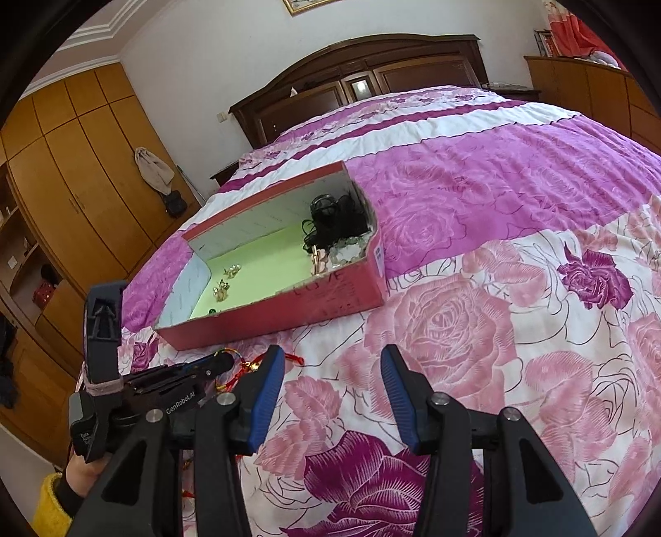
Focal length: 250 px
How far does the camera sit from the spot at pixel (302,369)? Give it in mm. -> Roughly 196 mm from the viewpoint.
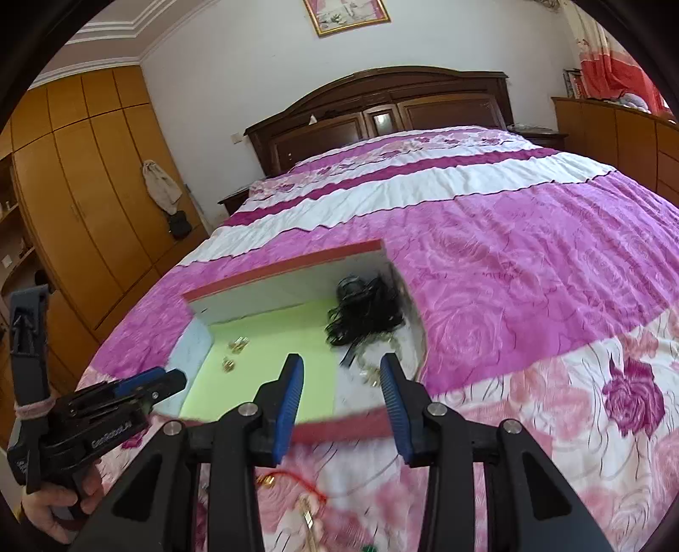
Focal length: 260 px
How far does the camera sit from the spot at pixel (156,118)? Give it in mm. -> Roughly 1601 mm from the viewpoint.
